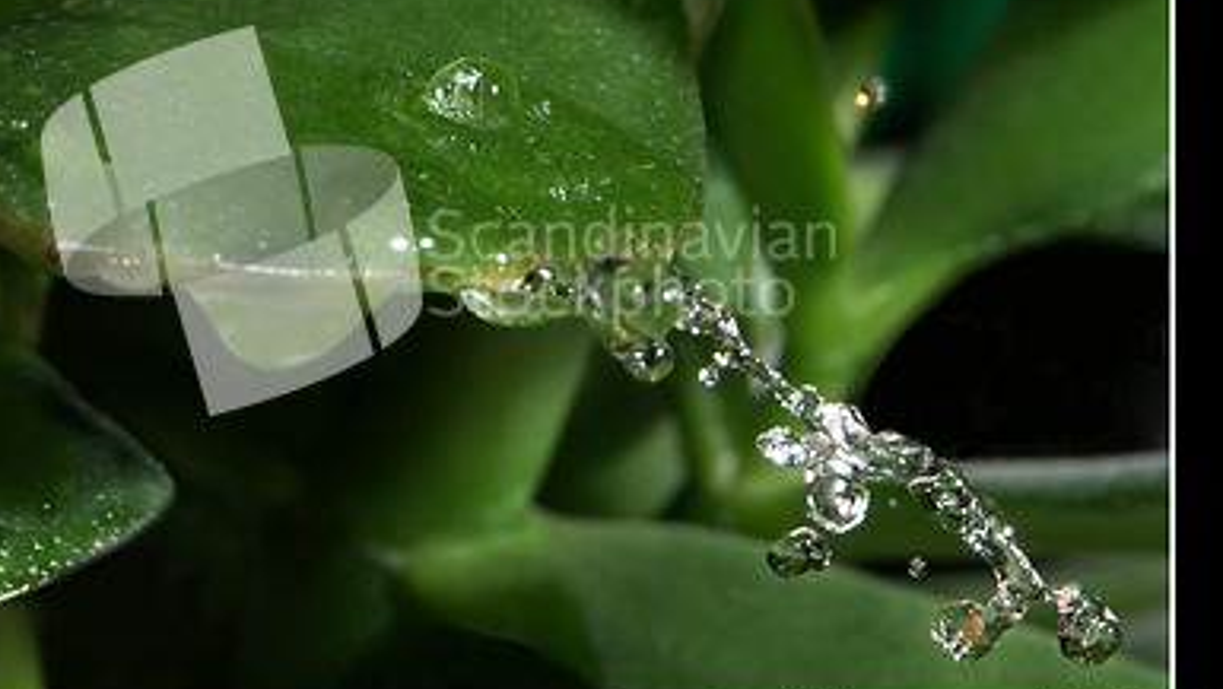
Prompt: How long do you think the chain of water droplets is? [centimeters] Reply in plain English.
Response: Around 3.4 cm long.

